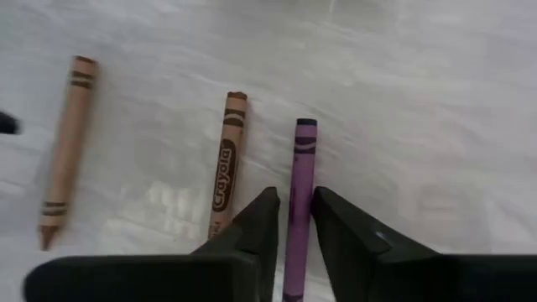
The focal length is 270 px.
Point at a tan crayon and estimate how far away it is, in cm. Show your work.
Pixel: (73, 122)
Opposite edges: (46, 249), (86, 58)
Span in pixels = sqrt((86 - 46)**2 + (249 - 58)**2) = 195 px
True span ~ 8.9 cm
Depth = focal length * true span / span in pixels = 270 * 8.9 / 195 = 12.3 cm
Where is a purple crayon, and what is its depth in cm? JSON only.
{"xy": [306, 124], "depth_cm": 9.9}
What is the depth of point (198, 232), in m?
0.11
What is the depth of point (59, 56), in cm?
12.3
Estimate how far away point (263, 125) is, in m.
0.11
